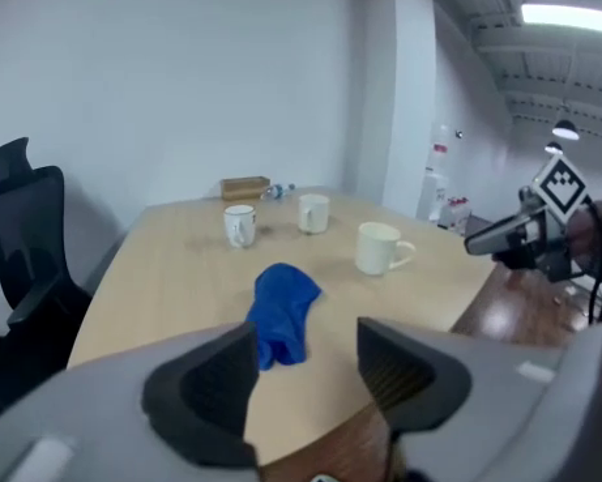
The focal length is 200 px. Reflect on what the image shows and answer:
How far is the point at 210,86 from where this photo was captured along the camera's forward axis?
678 mm

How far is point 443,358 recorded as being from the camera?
60 millimetres

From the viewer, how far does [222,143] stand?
2.700ft

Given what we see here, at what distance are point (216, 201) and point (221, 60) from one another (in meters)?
0.66

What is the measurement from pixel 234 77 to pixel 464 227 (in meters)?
3.31

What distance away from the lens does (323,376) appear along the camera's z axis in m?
0.22

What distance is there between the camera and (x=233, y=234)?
459mm

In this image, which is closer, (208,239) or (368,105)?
(208,239)

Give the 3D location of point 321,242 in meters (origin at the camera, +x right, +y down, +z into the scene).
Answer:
(0.056, 0.004, 0.526)

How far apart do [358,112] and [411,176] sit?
57.2 centimetres

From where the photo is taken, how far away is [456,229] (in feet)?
7.30

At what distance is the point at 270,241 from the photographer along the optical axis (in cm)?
52.4

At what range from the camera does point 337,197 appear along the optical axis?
3.045 ft

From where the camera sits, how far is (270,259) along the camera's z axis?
0.45 metres

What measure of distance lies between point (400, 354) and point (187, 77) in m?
1.07

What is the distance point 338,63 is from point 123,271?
136.1cm

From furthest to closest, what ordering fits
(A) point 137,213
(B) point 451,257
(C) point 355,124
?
(C) point 355,124
(A) point 137,213
(B) point 451,257

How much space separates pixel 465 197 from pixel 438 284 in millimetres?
3059

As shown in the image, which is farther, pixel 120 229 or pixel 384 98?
pixel 384 98

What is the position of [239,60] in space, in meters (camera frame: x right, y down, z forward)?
(-0.283, -0.827, 0.670)

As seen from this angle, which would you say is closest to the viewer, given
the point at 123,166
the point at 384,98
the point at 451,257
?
the point at 451,257

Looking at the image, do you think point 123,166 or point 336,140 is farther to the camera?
point 336,140

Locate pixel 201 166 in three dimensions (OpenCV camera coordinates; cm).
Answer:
(-47.1, -34.8, 82.7)
